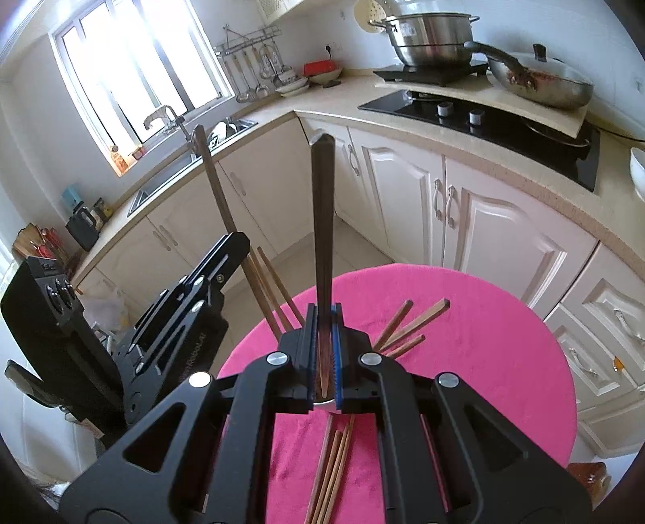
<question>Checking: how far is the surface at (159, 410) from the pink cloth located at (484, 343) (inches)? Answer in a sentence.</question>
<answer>Going straight from the surface at (159, 410) to the pink cloth located at (484, 343) covers 14 inches.</answer>
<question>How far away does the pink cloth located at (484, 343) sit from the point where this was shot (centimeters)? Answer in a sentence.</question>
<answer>The pink cloth located at (484, 343) appears at a camera distance of 27 centimeters.</answer>
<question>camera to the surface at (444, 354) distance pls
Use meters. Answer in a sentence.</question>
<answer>The distance between the lens and the surface at (444, 354) is 0.28 meters.</answer>
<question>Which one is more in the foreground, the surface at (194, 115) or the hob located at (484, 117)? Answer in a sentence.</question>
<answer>Looking at the surface at (194, 115) and the hob located at (484, 117), the camera sits closer to the hob located at (484, 117).</answer>
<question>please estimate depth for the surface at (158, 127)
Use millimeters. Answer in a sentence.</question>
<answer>Looking through the camera, the surface at (158, 127) is about 1226 millimeters away.</answer>
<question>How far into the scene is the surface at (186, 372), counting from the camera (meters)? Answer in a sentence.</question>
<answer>In this image, the depth of the surface at (186, 372) is roughly 0.08 meters.</answer>
